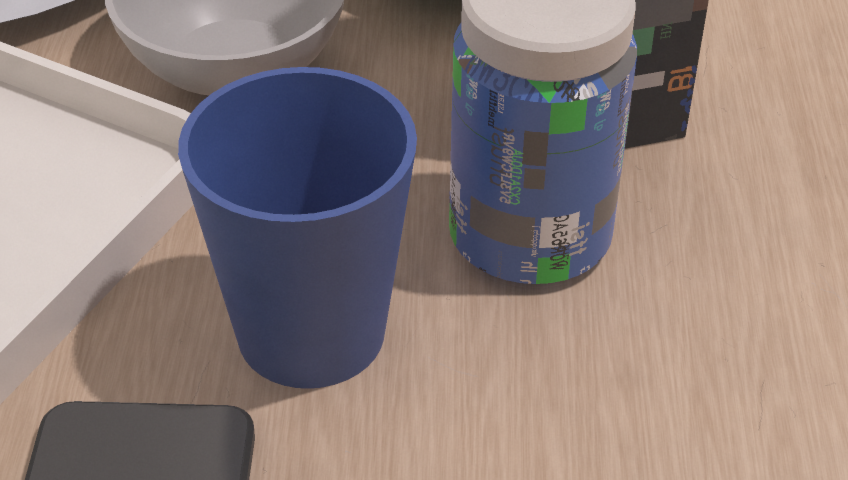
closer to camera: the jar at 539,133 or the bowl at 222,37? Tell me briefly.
I'd say the jar.
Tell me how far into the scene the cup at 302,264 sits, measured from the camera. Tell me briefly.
44.2 cm from the camera.
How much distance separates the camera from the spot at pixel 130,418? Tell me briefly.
Approximately 47.5 cm.
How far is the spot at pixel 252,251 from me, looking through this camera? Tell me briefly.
Roughly 44.1 cm.
